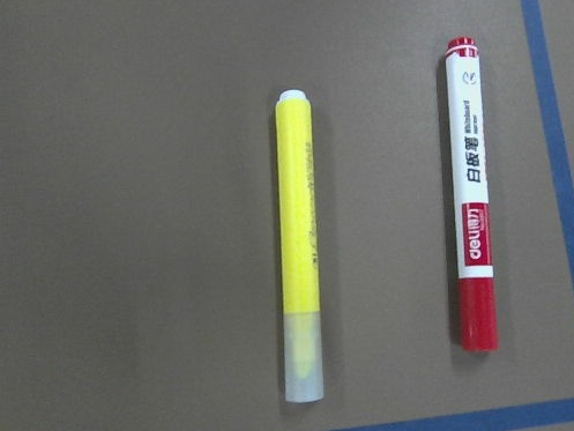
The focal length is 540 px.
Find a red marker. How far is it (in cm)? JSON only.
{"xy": [461, 59], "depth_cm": 25.0}
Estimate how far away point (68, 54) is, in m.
0.24
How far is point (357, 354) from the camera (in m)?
0.23
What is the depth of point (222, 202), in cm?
23.7
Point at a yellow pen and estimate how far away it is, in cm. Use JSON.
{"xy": [299, 255], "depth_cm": 22.5}
